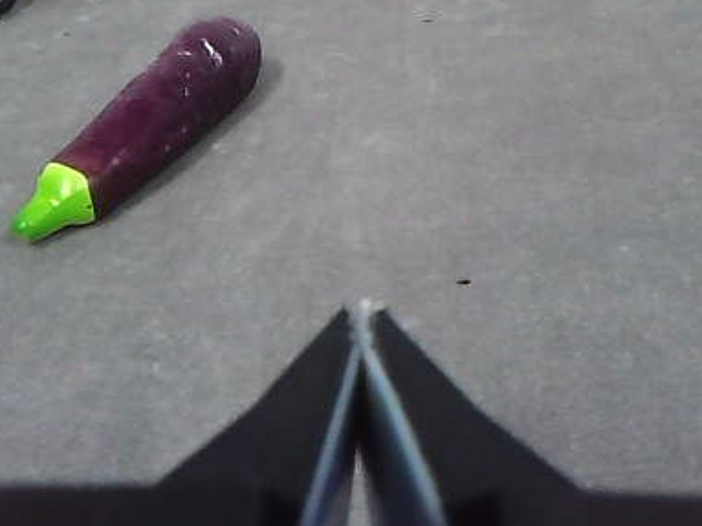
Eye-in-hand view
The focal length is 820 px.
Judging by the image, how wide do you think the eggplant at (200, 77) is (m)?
around 0.04 m
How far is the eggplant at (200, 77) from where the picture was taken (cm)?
around 39 cm
